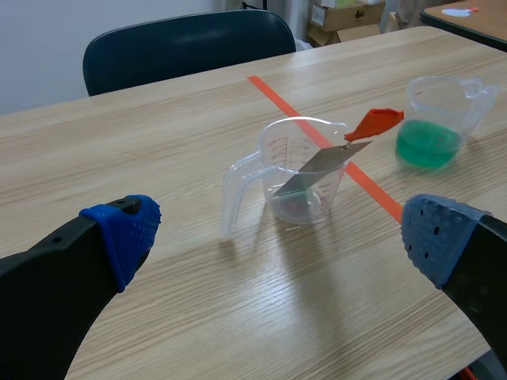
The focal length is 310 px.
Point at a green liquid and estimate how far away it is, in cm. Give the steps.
Pixel: (426, 144)
Edges: (398, 135), (455, 154)
Span in the image = √((455 - 398)² + (154 - 135)²) = 60 px
Real span ≈ 7.3 cm
Distance from the camera = focal length × real span / span in the image = 310 × 7.3 / 60 = 37.7 cm
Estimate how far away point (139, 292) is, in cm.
28.4
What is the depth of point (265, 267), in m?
0.301
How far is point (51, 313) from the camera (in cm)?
7.0
